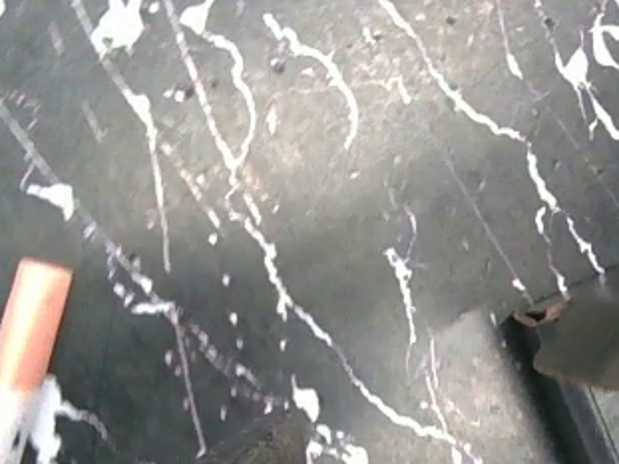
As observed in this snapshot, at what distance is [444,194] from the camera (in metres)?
0.247

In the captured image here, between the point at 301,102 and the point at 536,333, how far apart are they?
0.090 m

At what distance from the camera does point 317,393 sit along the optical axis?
9.57 inches

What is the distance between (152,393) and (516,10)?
147 mm

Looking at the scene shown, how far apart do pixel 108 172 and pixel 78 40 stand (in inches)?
1.31

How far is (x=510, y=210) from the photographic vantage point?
248mm

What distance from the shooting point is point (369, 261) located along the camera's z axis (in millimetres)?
245

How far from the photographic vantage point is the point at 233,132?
0.242m

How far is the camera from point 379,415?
0.802ft

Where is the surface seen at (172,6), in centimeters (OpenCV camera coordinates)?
(-3.3, -5.7, 24.1)

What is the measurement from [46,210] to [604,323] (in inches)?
5.62

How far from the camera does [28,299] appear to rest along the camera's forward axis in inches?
8.95

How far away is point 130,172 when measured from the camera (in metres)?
0.239

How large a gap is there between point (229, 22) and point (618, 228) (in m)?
0.125

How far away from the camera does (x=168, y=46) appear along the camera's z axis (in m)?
0.240

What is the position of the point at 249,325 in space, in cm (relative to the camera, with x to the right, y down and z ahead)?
(-1.5, 2.6, 24.1)

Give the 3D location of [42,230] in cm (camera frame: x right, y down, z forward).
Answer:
(-6.5, 0.0, 23.7)

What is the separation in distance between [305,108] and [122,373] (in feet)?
0.280
